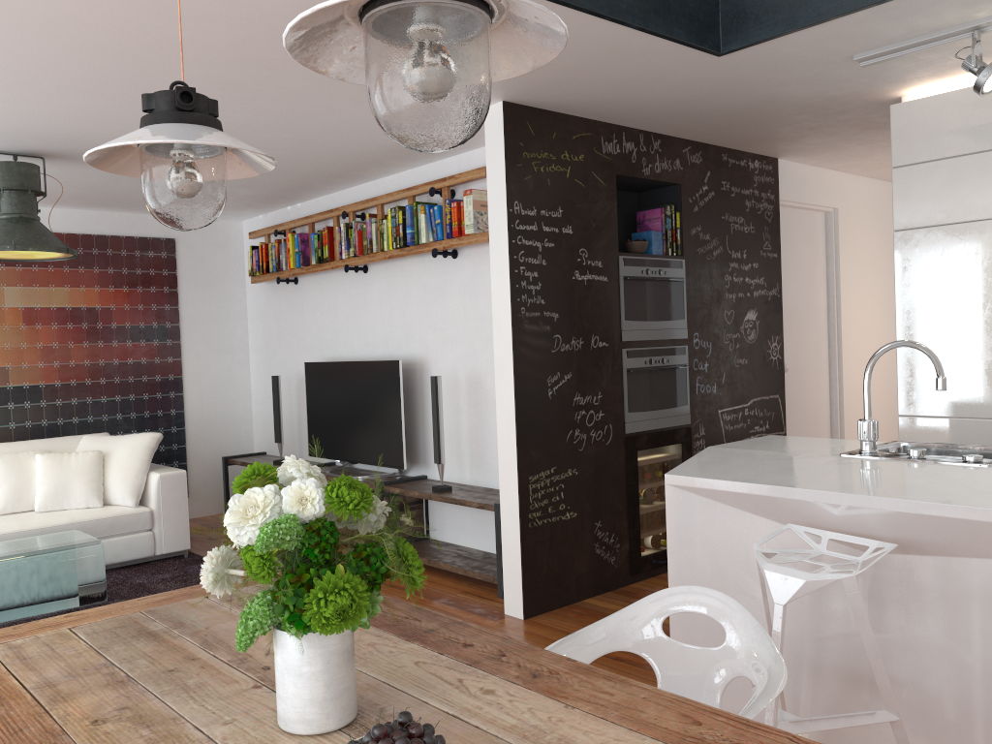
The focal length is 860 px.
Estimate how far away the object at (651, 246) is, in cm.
495.1
